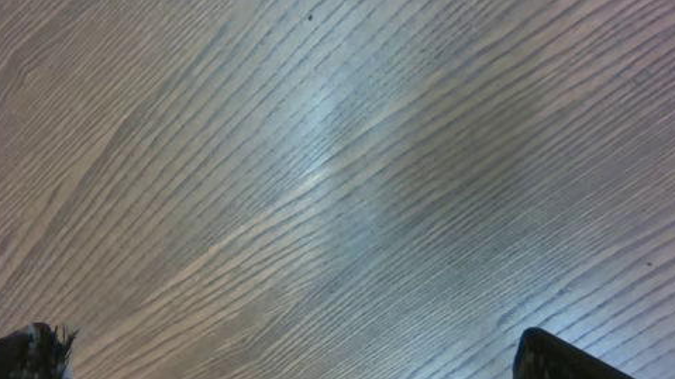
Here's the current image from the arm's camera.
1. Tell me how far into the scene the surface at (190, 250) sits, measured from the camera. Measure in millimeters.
Approximately 356 millimetres.
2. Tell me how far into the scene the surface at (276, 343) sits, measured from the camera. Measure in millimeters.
Approximately 361 millimetres.
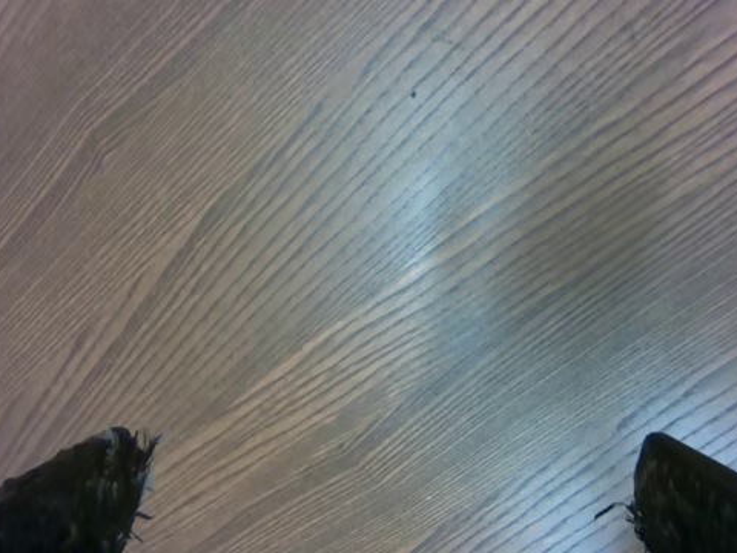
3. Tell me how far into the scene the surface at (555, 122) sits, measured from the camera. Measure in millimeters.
Approximately 296 millimetres.
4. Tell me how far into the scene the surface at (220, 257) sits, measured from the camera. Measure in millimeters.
Approximately 369 millimetres.
